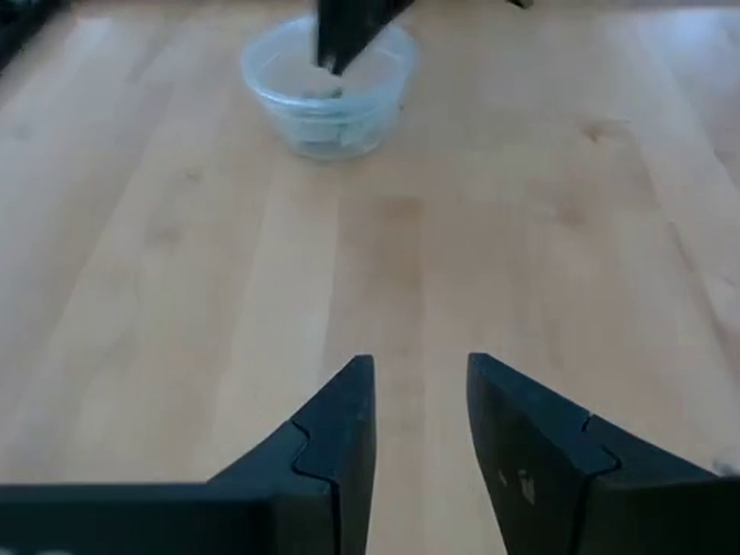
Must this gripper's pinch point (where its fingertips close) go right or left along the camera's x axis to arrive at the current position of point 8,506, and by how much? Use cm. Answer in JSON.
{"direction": "left", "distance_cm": 3.6}

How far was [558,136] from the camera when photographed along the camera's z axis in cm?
33.1

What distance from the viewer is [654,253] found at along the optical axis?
0.875ft

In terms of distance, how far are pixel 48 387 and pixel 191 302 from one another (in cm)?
7.6

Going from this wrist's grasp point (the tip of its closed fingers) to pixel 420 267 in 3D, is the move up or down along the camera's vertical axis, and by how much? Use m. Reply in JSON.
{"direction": "up", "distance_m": 0.026}

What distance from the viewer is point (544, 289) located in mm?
256

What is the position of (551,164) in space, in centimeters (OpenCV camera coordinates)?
(11.4, -7.2, 31.5)

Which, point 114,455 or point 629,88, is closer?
point 114,455

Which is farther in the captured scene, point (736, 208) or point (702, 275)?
point (736, 208)

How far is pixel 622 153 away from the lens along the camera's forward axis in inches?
12.52

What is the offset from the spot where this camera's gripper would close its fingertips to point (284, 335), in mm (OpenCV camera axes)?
(-53, 8, 137)

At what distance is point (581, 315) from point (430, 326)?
7.5cm

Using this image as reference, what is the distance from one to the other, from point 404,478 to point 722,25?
0.452 metres

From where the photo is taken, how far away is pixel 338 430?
0.232 feet

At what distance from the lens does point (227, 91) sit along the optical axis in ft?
1.253

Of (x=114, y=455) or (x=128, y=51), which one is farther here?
(x=128, y=51)

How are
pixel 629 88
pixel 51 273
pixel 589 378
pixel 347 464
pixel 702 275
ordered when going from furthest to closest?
1. pixel 629 88
2. pixel 51 273
3. pixel 702 275
4. pixel 589 378
5. pixel 347 464

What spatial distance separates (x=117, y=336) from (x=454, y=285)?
0.173 m

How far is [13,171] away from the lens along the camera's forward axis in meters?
0.335

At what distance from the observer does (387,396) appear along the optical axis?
224mm

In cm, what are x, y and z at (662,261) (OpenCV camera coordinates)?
(15.5, -0.9, 26.4)

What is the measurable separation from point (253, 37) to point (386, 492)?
391mm

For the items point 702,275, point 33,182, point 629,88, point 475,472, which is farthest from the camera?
point 629,88

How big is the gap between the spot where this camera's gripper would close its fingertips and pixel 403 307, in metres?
0.144

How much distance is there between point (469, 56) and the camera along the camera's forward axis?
1.306 ft

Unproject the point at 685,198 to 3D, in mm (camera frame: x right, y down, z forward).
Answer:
(185, -47, 291)
